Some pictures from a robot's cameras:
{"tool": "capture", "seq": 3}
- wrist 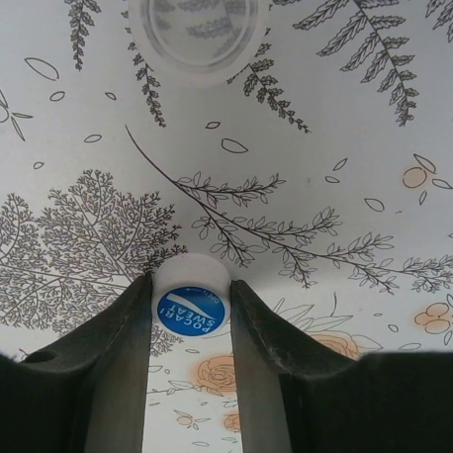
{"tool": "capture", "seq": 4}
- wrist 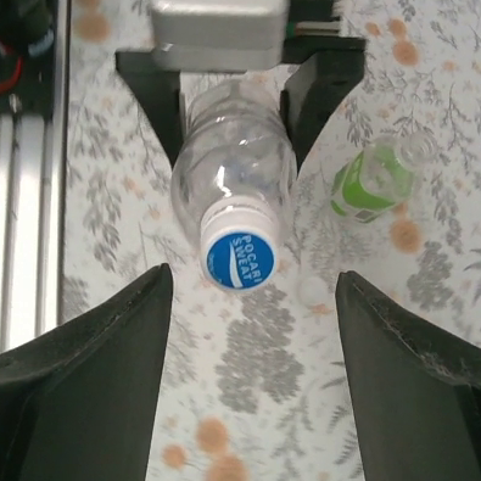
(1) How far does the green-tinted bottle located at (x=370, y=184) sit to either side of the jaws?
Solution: From here, 10.6 centimetres to the right.
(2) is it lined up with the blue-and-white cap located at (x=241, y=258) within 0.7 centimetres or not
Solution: no
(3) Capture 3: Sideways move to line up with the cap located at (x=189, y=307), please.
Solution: My estimate is 0.1 centimetres to the left.
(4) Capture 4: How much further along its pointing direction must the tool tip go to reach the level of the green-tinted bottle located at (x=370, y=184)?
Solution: Around 23.7 centimetres forward.
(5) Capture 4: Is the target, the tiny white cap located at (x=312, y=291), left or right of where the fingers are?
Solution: Right, I think.
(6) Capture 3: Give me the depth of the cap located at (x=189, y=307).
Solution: Its depth is about 14.2 centimetres.
